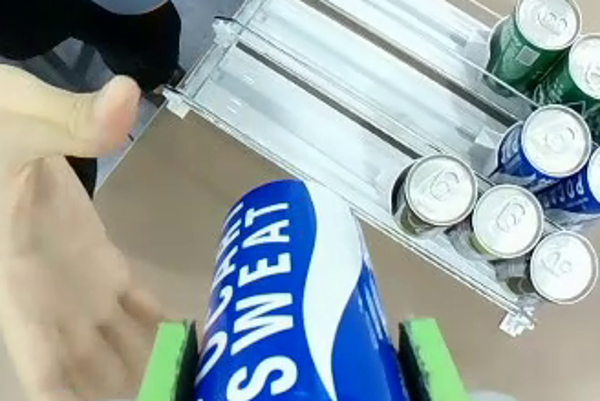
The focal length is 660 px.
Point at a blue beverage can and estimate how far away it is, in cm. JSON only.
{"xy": [546, 147], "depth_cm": 44.0}
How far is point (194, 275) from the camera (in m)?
0.576
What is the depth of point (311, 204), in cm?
18.9
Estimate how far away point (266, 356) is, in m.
0.122
